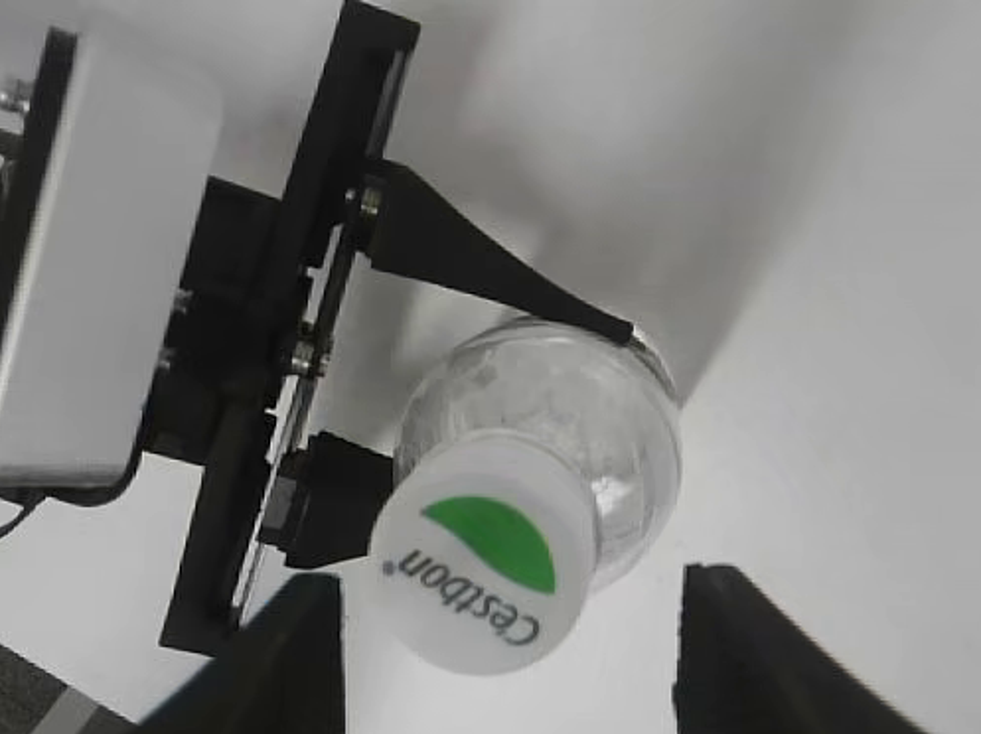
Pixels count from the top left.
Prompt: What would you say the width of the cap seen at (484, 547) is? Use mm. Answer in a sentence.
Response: Measured across, the cap seen at (484, 547) comes to 29 millimetres.

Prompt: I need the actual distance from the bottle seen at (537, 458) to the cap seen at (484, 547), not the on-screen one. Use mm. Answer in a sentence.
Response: The actual distance between the bottle seen at (537, 458) and the cap seen at (484, 547) is close to 14 millimetres.

